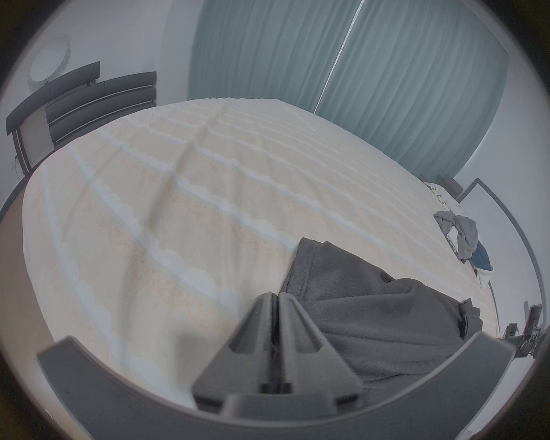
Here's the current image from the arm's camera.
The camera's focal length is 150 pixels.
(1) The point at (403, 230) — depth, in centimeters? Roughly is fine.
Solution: 25 cm
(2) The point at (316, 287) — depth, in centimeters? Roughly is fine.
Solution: 12 cm
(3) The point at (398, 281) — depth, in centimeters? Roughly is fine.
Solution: 13 cm
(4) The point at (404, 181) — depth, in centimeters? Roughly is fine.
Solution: 56 cm
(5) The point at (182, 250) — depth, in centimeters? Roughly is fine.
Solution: 11 cm
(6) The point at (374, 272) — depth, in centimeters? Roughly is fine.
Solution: 13 cm
